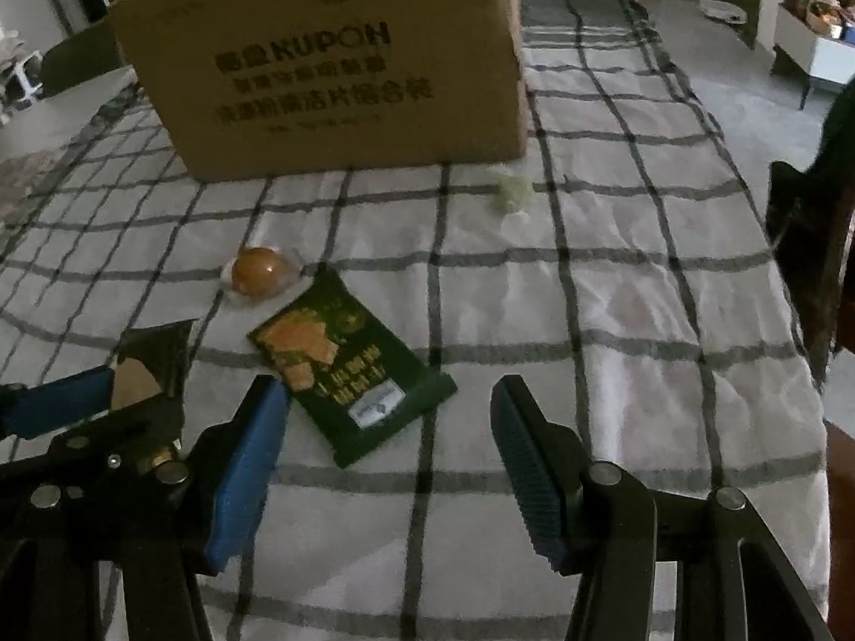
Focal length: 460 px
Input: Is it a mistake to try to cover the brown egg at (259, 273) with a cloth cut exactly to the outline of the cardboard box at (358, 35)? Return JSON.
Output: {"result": "no"}
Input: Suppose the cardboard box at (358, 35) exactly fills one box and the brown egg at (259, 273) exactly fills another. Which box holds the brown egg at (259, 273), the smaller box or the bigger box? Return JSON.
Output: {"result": "the smaller box"}
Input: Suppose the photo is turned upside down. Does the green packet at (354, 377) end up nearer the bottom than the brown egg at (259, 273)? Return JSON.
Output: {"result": "no"}
